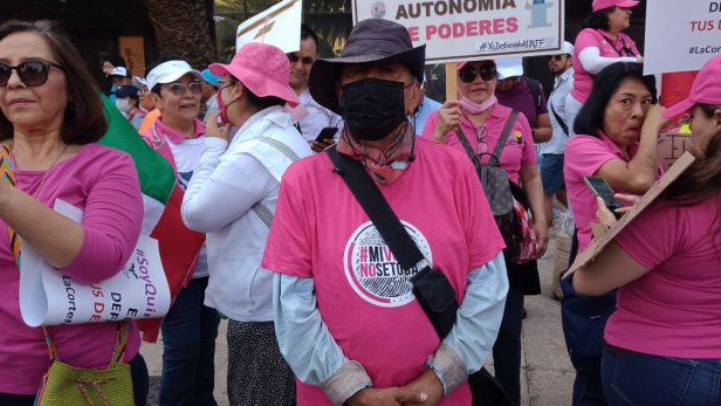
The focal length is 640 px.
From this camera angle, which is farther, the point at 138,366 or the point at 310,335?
the point at 138,366

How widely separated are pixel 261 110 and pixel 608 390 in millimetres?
1736

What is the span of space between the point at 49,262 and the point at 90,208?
0.70 ft

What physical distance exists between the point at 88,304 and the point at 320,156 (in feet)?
2.75

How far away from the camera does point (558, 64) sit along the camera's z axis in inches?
281

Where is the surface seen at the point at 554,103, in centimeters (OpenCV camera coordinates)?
(198, -102, 651)

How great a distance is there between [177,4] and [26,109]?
699 centimetres

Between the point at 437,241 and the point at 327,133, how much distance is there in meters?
1.25

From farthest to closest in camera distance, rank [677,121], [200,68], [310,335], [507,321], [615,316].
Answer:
1. [200,68]
2. [507,321]
3. [677,121]
4. [615,316]
5. [310,335]

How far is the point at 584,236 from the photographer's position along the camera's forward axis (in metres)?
2.80

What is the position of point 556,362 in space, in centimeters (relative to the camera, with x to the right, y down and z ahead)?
(138, 112, 446)

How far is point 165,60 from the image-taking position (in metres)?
4.16

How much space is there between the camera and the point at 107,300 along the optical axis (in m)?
2.01

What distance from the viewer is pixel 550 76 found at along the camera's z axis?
14.1 m

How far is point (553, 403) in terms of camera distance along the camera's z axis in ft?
12.8

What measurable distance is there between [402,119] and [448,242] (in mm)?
413

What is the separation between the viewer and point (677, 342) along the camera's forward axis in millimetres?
1981

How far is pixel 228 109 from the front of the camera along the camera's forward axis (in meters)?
2.78

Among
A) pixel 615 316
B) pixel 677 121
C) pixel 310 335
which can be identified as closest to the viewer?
pixel 310 335

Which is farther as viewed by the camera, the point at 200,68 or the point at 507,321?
the point at 200,68

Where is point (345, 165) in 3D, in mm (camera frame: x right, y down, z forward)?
(-45, -116, 1986)

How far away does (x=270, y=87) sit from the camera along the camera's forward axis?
2.69m

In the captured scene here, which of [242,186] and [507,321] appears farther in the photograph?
[507,321]
